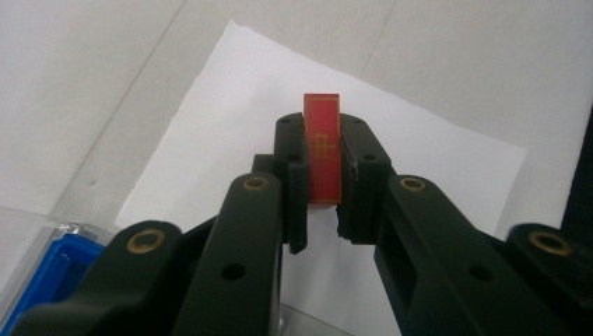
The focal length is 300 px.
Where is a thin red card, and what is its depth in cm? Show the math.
Position in the image: (322, 104)
Edges: (321, 93), (324, 203)
Size in the image = sqrt((324 - 321)^2 + (203 - 93)^2) = 110 px
True size ≈ 3.8 cm
Distance = focal length * true size / size in the image = 300 * 3.8 / 110 = 10.4 cm
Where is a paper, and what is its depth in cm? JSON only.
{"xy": [253, 80], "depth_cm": 13.6}
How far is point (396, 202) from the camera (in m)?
0.074
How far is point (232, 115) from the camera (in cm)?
13.3
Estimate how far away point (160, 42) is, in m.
0.138
